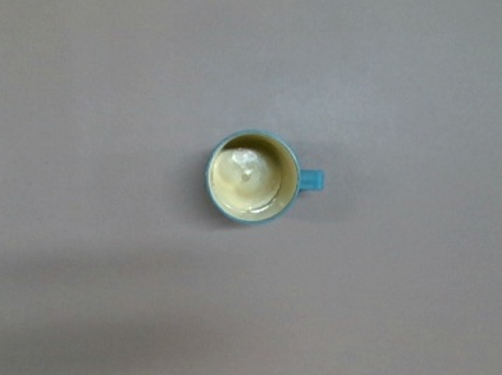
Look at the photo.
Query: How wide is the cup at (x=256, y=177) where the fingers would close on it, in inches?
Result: Probably around 3.6 inches.
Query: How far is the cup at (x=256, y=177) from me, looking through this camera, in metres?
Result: Depth: 0.557 metres.
